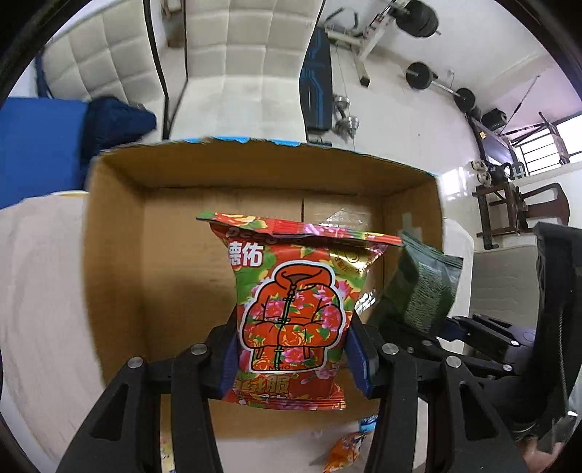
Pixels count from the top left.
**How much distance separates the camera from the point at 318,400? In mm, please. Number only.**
95

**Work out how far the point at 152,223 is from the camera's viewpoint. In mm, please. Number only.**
214

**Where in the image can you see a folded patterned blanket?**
Folded patterned blanket not visible.

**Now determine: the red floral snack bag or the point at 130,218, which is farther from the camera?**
point at 130,218

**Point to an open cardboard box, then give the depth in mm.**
116,255, 159 millimeters

